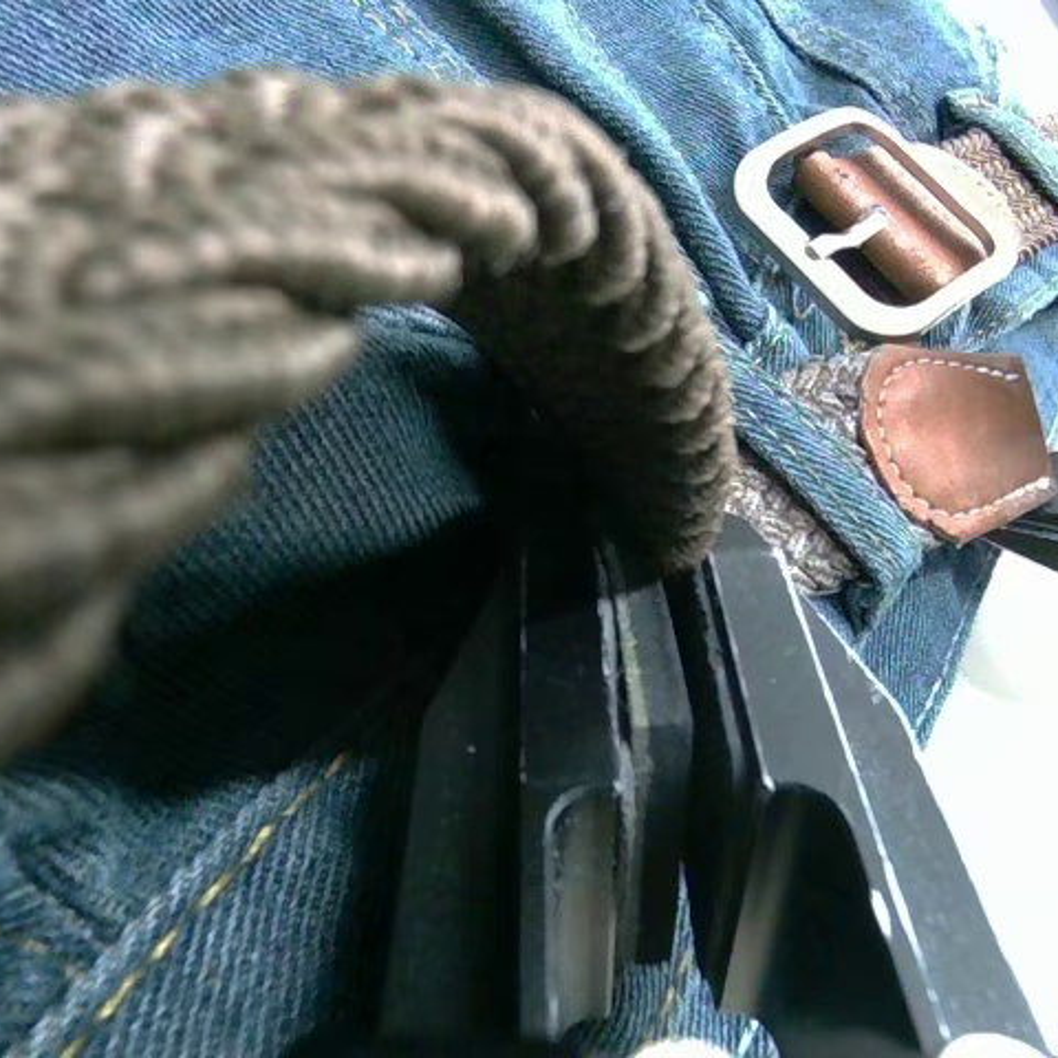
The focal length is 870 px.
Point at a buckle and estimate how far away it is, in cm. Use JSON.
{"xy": [869, 318], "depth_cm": 13.5}
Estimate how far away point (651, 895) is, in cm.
6.4
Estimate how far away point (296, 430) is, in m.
0.078
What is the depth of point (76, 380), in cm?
4.4
